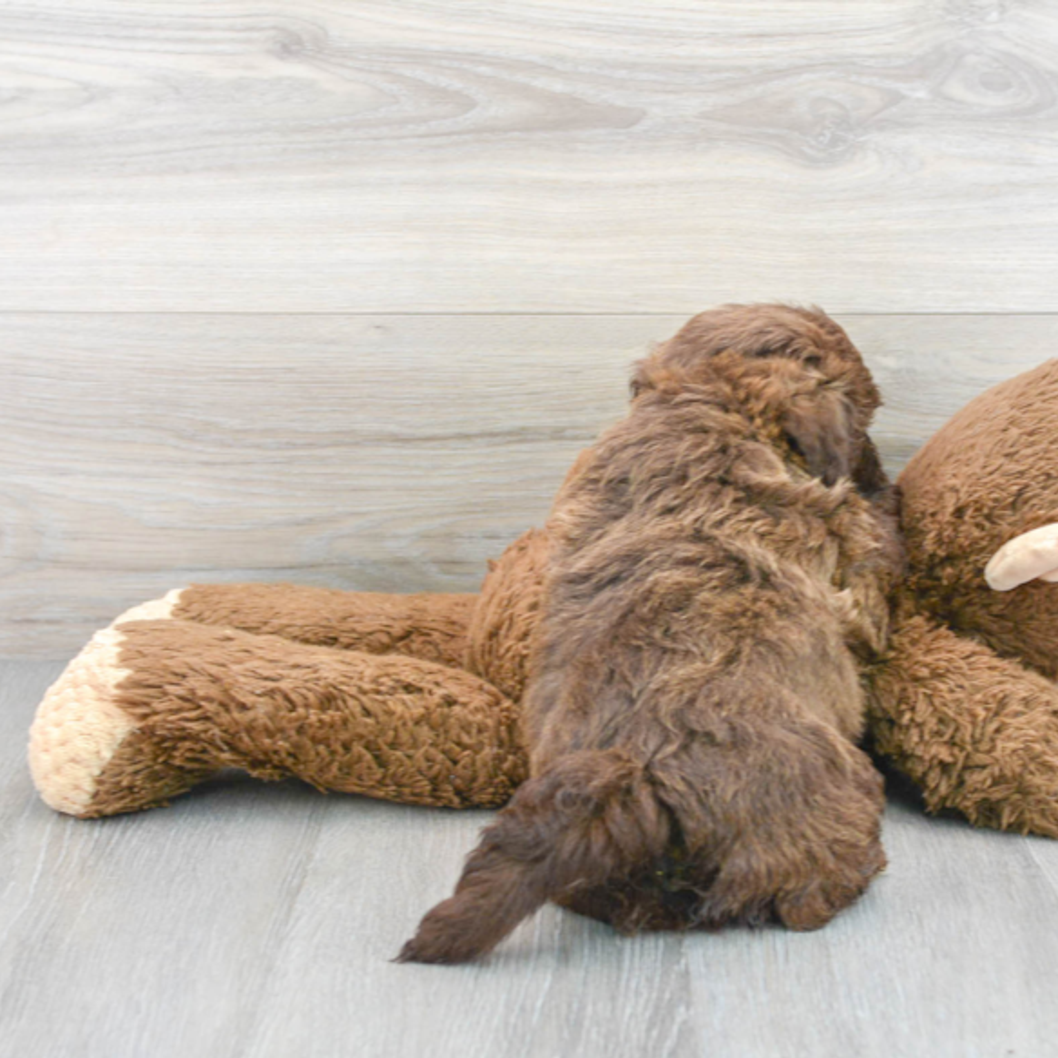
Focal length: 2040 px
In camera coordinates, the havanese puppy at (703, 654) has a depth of eighty-five centimetres.
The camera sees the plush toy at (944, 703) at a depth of ninety-three centimetres.
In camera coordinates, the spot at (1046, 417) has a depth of ninety-five centimetres.
